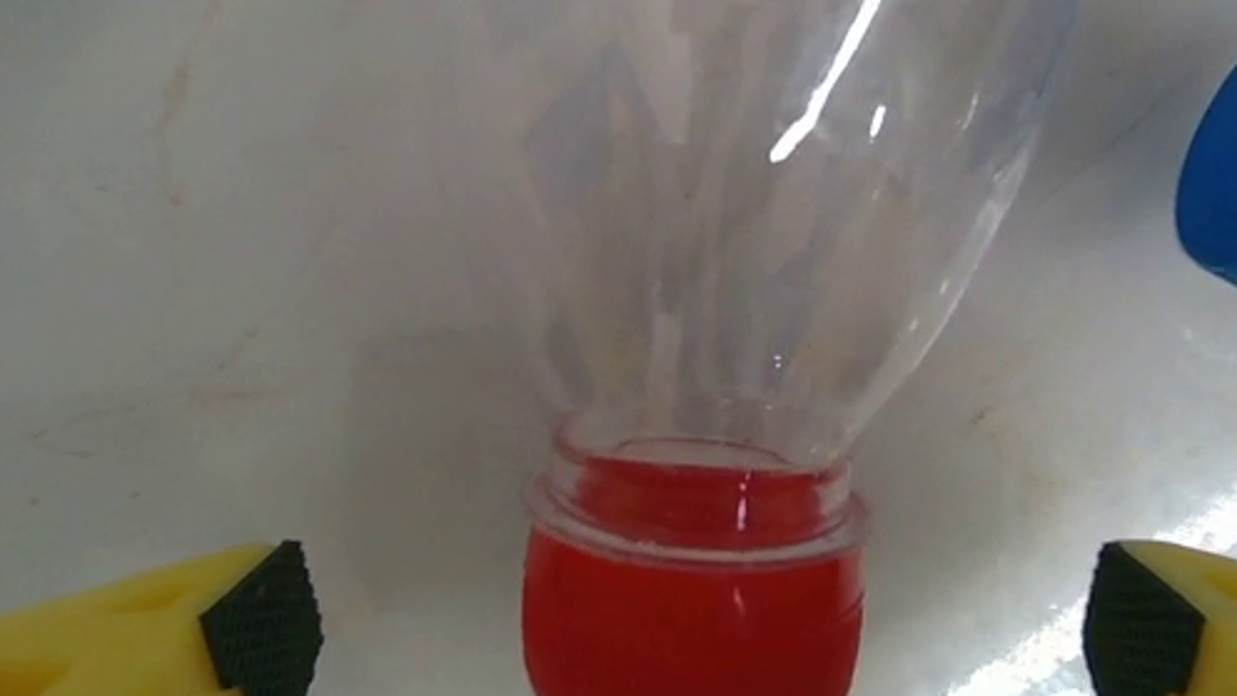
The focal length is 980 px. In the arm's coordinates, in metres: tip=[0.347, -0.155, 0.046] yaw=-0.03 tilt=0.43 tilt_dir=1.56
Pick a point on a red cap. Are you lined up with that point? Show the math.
Red cap: pixel (692, 629)
Where the gripper would land: (696, 593)
Gap right in the picture ≈ 0.000 m
Gap up in the picture ≈ 0.002 m
Picture right, in the arm's axes = (cos(yaw), sin(yaw)) = (cos(-0.03), sin(-0.03)) = (1.000, -0.030)
Picture up, in the arm's axes = (-sin(yaw), cos(yaw)) = (0.030, 1.000)
Move = gap right × picture right + gap up × picture up = 0.000 × (1.000, -0.030) + 0.002 × (0.030, 1.000) = (0.000, 0.002) m
Goal = tip + move = (0.347, -0.155) + (0.000, 0.002) = (0.347, -0.153) m
Distance to move = √(0.000² + 0.002²) = 0.002 m
Lined up (within 0.02 m)? 0.002 < 0.02, so yes
